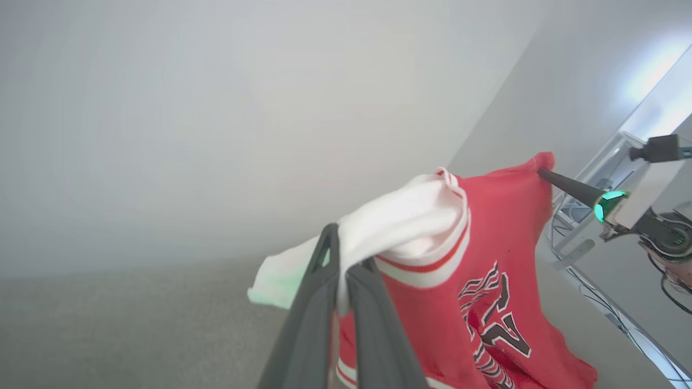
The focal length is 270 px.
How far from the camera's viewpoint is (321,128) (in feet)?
1.265

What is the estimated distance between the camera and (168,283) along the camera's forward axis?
0.855 ft

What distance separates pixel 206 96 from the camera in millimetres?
296

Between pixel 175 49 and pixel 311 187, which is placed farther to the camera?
pixel 311 187

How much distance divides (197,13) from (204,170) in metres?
0.183

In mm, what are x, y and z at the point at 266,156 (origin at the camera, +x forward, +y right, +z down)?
(377, -112, -42)

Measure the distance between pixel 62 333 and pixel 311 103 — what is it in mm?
332

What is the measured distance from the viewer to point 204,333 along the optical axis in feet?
0.765

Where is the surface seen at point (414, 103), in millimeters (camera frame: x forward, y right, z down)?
(423, 112, -134)

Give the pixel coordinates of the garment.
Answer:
(421, 306)

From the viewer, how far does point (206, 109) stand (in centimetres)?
30.6

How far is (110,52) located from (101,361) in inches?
10.51

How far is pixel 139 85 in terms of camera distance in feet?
0.861

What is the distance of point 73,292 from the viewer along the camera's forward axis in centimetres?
22.5

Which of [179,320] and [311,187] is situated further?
[311,187]

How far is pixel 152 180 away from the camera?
322 millimetres

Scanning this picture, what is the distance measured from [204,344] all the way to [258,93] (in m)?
0.268

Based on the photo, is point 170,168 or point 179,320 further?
point 170,168
